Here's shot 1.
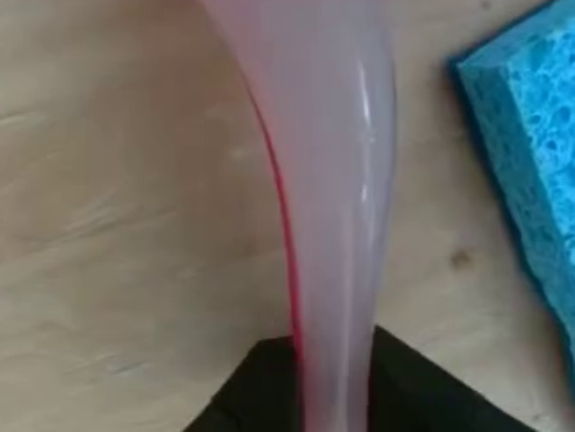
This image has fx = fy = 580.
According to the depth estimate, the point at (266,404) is 7 centimeters from the camera.
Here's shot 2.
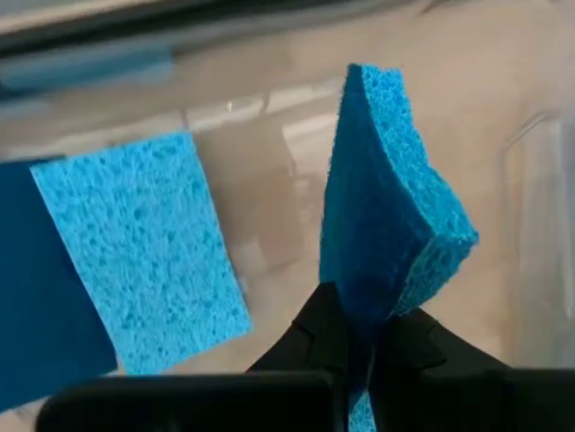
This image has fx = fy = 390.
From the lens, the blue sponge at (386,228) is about 7 centimeters away.
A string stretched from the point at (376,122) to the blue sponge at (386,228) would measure 2 centimeters.
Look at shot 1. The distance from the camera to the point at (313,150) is 9 centimeters.
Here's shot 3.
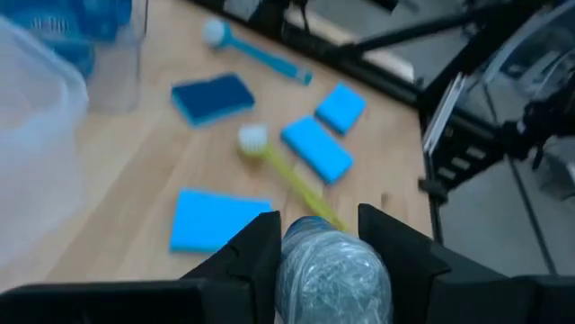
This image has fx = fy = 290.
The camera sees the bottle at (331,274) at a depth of 7 centimeters.
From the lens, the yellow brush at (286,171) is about 37 centimeters away.
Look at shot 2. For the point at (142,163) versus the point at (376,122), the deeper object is the point at (142,163).
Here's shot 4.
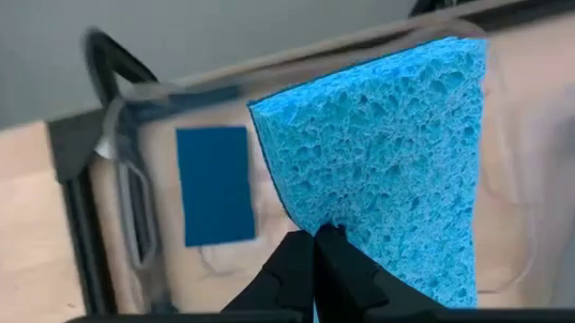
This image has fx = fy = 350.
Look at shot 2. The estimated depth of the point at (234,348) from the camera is 21 centimeters.
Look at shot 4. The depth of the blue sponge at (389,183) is 11 centimeters.
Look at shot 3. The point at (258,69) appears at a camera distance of 49 centimeters.
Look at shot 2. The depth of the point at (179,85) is 18 centimeters.
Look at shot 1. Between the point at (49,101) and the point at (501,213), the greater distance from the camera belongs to the point at (501,213).
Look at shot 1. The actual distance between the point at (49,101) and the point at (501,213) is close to 7 centimeters.
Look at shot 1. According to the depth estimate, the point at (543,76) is 9 centimeters from the camera.
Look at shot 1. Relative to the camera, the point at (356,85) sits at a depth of 9 centimeters.
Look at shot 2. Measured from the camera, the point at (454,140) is 21 centimeters away.
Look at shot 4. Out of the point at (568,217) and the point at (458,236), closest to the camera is the point at (458,236).
